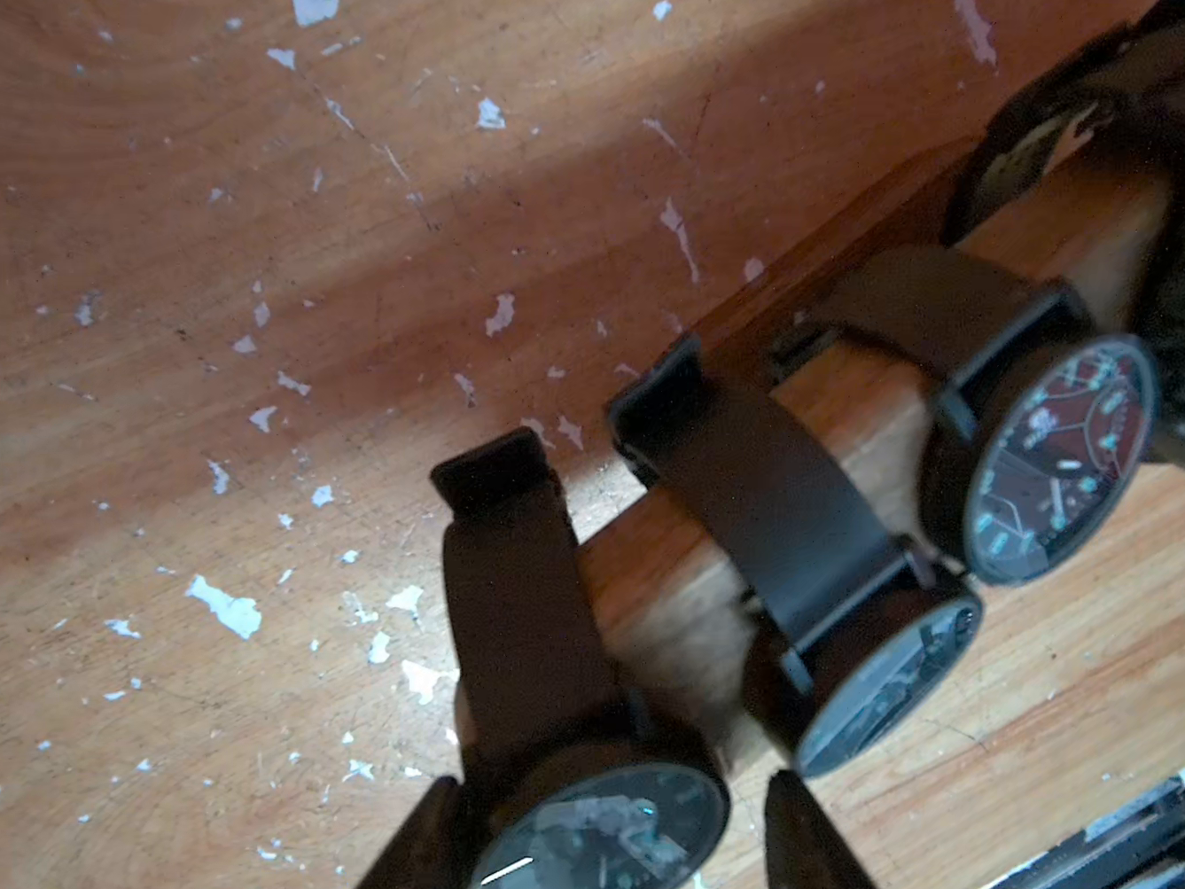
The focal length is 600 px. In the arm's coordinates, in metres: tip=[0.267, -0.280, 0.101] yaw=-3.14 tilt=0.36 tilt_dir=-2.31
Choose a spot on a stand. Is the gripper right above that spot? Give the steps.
Stand: at (662, 585)
Where the gripper would land: (612, 801)
Offset right in the image ≈ 0.006 m
Offset up in the image ≈ 0.037 m
Image right, in the arm's axes = (cos(yaw), sin(yaw)) = (cos(-3.14), sin(-3.14)) = (-1.000, -0.002)
Image up, in the arm's axes = (-sin(yaw), cos(yaw)) = (0.002, -1.000)
Move = offset right × image right + offset up × image up = 0.006 × (-1.000, -0.002) + 0.037 × (0.002, -1.000) = (-0.006, -0.037) m
Target = tip + move = (0.267, -0.280) + (-0.006, -0.037) = (0.261, -0.317) m
Length of the move = √((-0.006)² + (-0.037)²) = 0.037 m
Lined up (within 0.02 m)? 0.037 ≥ 0.02, so no
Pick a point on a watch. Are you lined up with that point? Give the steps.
Watch: at (598, 857)
Where the gripper would land: (612, 801)
Offset right in the image ≈ -0.005 m
Offset up in the image ≈ 0.005 m (measured in the arm's xy plane; from this camera angle, the point appears below the landing spot)
Image right, in the arm's axes = (cos(yaw), sin(yaw)) = (cos(-3.14), sin(-3.14)) = (-1.000, -0.002)
Image up, in the arm's axes = (-sin(yaw), cos(yaw)) = (0.002, -1.000)
Move = offset right × image right + offset up × image up = -0.005 × (-1.000, -0.002) + 0.005 × (0.002, -1.000) = (0.005, -0.005) m
Target = tip + move = (0.267, -0.280) + (0.005, -0.005) = (0.272, -0.285) m
Length of the move = √(0.005² + (-0.005)²) = 0.007 m
Lined up (within 0.02 m)? 0.007 < 0.02, so yes
